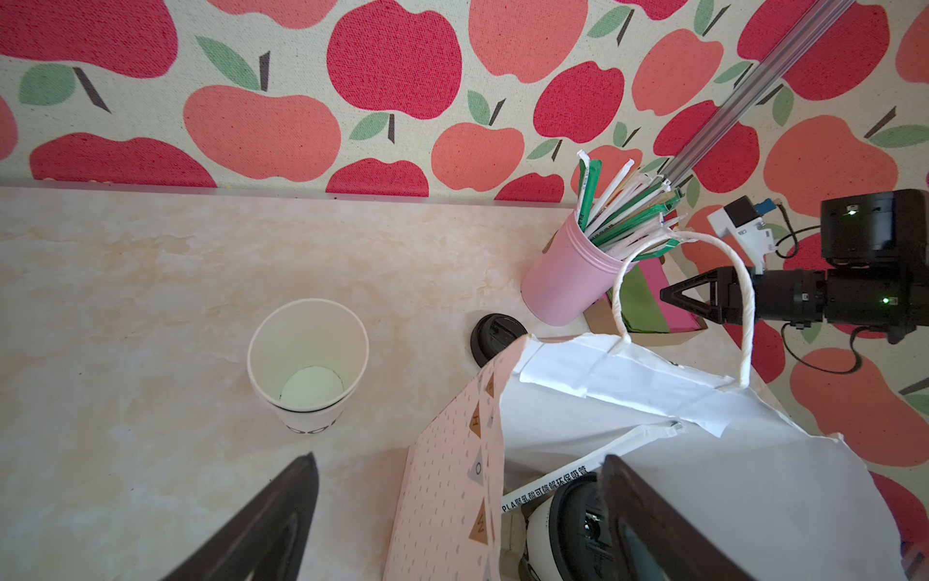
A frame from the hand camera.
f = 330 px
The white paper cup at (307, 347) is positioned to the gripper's left.
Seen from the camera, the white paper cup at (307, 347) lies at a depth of thirty-two centimetres.
